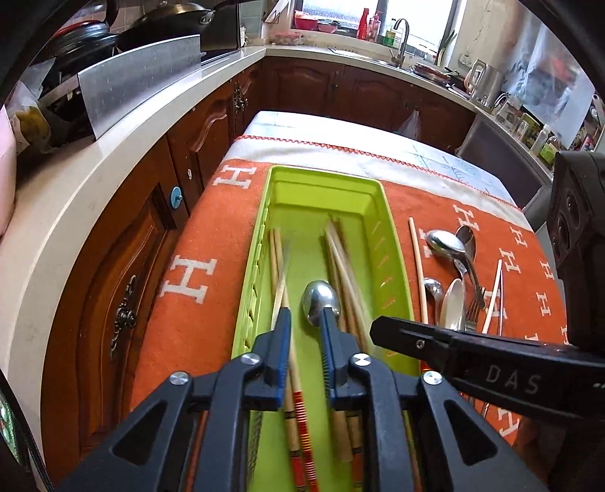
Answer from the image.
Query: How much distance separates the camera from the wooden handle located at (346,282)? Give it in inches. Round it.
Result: approx. 8 in
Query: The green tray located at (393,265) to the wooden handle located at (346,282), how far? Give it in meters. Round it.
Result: approx. 0.04 m
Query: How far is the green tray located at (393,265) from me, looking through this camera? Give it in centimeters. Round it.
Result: approx. 18 cm
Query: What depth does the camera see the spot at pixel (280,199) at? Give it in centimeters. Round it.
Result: approx. 25 cm
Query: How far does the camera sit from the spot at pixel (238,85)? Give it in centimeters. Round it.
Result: approx. 53 cm
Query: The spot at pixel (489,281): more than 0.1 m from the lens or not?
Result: yep
